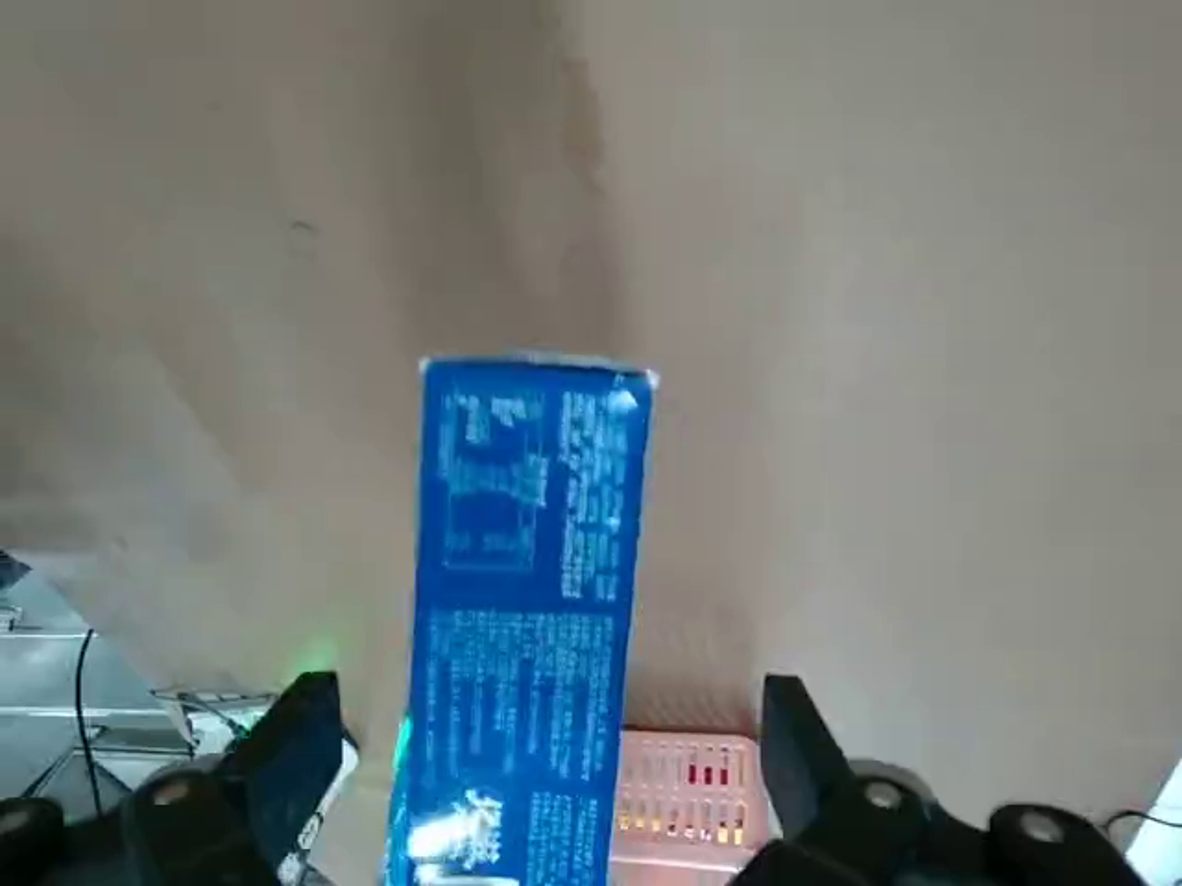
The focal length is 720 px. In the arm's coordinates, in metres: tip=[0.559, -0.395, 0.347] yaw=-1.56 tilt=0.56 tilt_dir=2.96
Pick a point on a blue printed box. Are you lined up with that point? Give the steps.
Blue printed box: pixel (530, 471)
Spot straight below the gripper: (590, 512)
Error right in the image ≈ -0.017 m
Error up in the image ≈ 0.009 m
Image right, in the arm's axes = (cos(yaw), sin(yaw)) = (cos(-1.56), sin(-1.56)) = (0.011, -1.000)
Image up, in the arm's axes = (-sin(yaw), cos(yaw)) = (1.000, 0.011)
Move = error right × image right + error up × image up = -0.017 × (0.011, -1.000) + 0.009 × (1.000, 0.011) = (0.009, 0.017) m
New position = tip + move = (0.559, -0.395) + (0.009, 0.017) = (0.568, -0.378) m
Length of the move = √(0.009² + 0.017²) = 0.019 m
Lined up (within 0.02 m)? 0.019 < 0.02, so yes
